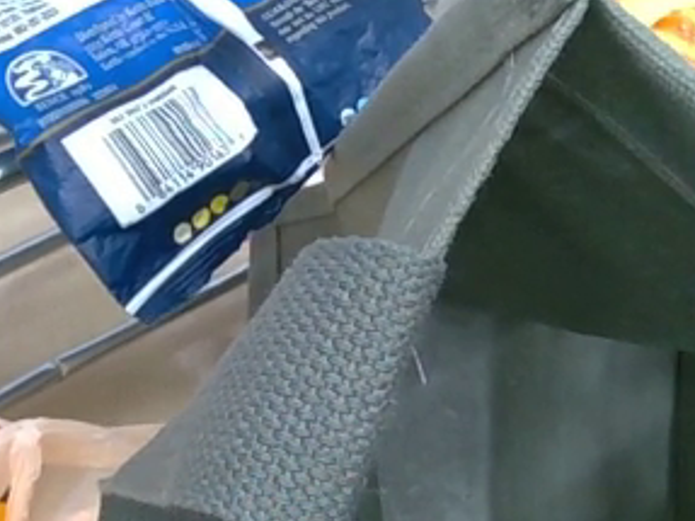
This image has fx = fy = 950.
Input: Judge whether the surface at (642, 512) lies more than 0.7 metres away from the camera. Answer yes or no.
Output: no
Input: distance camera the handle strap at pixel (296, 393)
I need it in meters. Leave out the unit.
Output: 0.112
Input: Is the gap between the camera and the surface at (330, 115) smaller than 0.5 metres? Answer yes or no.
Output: yes
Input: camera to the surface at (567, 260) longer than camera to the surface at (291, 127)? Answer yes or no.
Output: no
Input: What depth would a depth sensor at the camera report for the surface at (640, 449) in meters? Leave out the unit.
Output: 0.268
